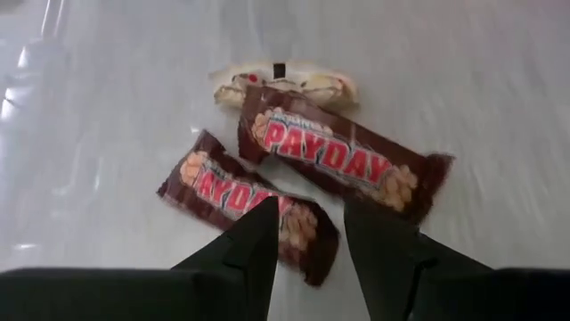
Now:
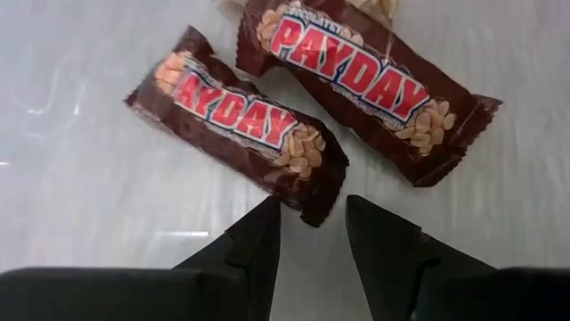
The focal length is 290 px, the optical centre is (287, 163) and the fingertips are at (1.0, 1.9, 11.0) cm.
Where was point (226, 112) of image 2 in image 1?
[237, 200]
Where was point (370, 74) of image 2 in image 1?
[343, 155]
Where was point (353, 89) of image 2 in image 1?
[332, 167]
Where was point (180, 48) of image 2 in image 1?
[198, 148]
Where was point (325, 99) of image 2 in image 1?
[312, 176]
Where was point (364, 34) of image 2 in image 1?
[332, 125]
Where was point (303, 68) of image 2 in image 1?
[290, 156]
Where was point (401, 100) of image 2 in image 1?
[370, 170]
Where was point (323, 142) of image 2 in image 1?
[315, 219]
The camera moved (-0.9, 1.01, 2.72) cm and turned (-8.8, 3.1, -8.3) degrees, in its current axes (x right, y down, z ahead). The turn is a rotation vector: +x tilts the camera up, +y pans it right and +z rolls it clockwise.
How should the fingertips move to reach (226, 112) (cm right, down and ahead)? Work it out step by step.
Match in image 1: (237, 200)
Lens distortion: small
Corrected for the turn = (237, 200) rotated by (8.8, -3.1, 8.3) degrees = (219, 147)
Shift in y = 147 - 112 = 35 px
Pixels from centre = 147 - 163 = -16 px
Depth = (focal length × move down - pixels from centre × move ahead) / shift = (290 × 1.01 - (-16) × 2.72) / 35 = (292.9 - (-43.52)) / 35 = 336.42 / 35 = 9.6 cm
Right of the camera = (x - centre x) × depth / focal length = (226 - 287) × 9.6 / 290 = -2.0 cm
Down from the camera = (y - centre y) × depth / focal length = (112 - 163) × 9.6 / 290 = -1.7 cm
From the fingertips = (right, down, depth) - fingertips = (-2.0, -1.7, 9.6) - (1.0, 1.9, 11.0) = (-3.0, -3.6, -1.4) cm
Would closing now pinch that exact spot? no
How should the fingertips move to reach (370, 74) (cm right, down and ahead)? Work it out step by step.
Match in image 1: (343, 155)
Lens distortion: small
Corrected for the turn = (343, 155) rotated by (8.8, -3.1, 8.3) degrees = (331, 117)
Shift in y = 117 - 74 = 43 px
Pixels from centre = 117 - 163 = -46 px
Depth = (focal length × move down - pixels from centre × move ahead) / shift = (290 × 1.01 - (-46) × 2.72) / 43 = (292.9 - (-125.12)) / 43 = 418.02 / 43 = 9.7 cm
Right of the camera = (x - centre x) × depth / focal length = (370 - 287) × 9.7 / 290 = 2.8 cm
Down from the camera = (y - centre y) × depth / focal length = (74 - 163) × 9.7 / 290 = -3.0 cm
From the fingertips = (right, down, depth) - fingertips = (2.8, -3.0, 9.7) - (1.0, 1.9, 11.0) = (1.8, -4.9, -1.3) cm
Would closing now pinch that exact spot? no
